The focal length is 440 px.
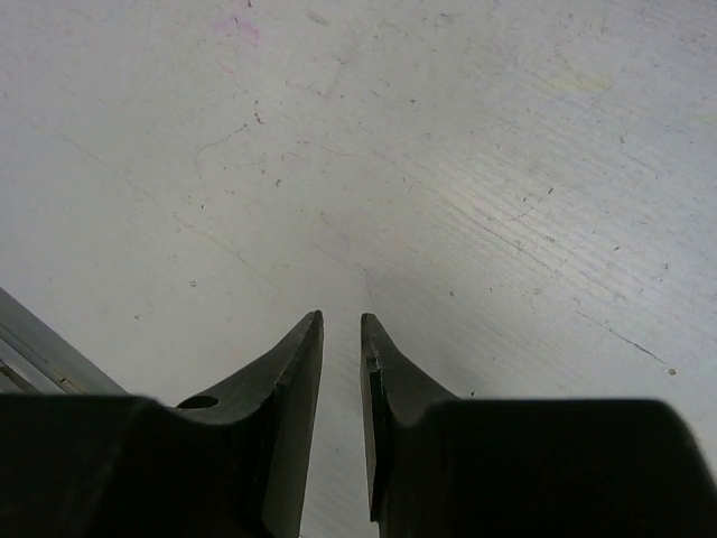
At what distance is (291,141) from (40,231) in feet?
0.506

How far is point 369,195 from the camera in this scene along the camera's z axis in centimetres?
19.8

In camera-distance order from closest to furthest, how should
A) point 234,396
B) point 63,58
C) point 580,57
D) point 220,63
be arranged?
point 234,396 < point 580,57 < point 220,63 < point 63,58

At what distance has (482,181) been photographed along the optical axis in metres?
0.187

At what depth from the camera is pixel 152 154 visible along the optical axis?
0.225 meters

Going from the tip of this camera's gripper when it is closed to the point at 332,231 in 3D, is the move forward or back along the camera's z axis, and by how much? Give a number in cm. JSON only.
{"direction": "forward", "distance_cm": 5.3}

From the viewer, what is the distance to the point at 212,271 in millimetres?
216

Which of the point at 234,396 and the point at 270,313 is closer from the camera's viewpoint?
the point at 234,396

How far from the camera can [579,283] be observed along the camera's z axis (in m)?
0.178

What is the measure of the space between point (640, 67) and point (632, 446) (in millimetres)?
194

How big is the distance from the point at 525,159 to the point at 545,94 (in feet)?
0.091

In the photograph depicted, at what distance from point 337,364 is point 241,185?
98 millimetres

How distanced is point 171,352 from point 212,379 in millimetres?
26

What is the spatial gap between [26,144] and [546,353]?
29.2cm

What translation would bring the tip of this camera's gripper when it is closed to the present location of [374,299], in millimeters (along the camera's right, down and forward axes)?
(13, -6, 48)

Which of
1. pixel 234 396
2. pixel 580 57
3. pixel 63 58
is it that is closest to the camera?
pixel 234 396

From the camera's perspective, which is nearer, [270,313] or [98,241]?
[270,313]

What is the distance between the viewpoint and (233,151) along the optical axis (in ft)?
0.702

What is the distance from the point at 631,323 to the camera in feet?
0.568

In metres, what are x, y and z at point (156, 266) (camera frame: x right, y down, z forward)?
(-0.104, -0.005, 0.224)

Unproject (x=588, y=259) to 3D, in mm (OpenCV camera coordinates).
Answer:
(93, -7, 177)

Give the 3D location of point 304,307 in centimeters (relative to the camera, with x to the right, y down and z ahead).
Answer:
(-2.6, 1.5, 20.5)

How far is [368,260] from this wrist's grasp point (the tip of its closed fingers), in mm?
55

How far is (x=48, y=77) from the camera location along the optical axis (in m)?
0.241

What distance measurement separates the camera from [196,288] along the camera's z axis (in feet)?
0.716

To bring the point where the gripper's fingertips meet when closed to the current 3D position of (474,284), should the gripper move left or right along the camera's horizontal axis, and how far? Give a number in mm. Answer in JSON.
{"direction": "right", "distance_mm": 56}
